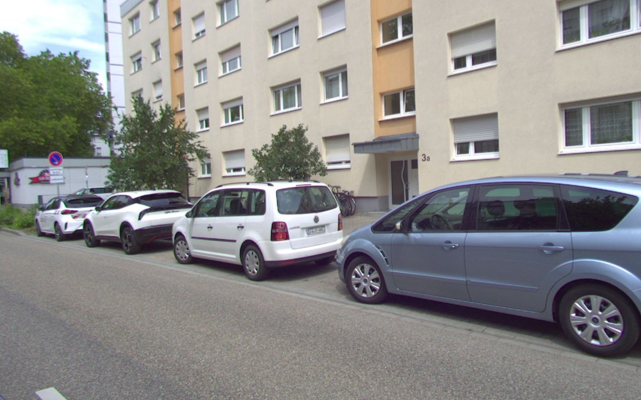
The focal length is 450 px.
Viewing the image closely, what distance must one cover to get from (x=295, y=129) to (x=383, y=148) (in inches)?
139

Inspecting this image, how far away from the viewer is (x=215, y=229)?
8.49m

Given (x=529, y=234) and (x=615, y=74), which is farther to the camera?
(x=615, y=74)

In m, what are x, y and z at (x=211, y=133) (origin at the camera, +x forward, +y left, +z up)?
(26.75, 6.38, 3.81)

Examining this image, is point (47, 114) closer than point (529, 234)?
No

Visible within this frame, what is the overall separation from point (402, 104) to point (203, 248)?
403 inches

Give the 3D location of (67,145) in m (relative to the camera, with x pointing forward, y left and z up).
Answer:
(59.07, 31.80, 6.79)

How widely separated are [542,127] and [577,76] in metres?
1.57

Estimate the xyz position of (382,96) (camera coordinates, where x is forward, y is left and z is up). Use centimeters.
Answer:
(1719, -242, 391)

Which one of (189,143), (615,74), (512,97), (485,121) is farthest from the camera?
(189,143)

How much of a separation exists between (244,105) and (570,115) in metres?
16.3

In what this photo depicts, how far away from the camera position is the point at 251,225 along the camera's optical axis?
7.62 m

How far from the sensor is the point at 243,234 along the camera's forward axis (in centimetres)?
776

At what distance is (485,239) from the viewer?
4.58 meters

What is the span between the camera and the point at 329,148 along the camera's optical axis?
19.2 metres

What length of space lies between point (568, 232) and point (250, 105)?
2096cm

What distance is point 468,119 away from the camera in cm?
1407

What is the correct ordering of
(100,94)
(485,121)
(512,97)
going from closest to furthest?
(512,97) < (485,121) < (100,94)

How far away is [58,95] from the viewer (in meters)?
51.5

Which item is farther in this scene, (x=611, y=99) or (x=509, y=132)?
(x=509, y=132)

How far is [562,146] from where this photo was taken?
11842 mm

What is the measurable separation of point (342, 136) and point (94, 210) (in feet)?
31.2

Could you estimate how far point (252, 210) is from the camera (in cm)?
768
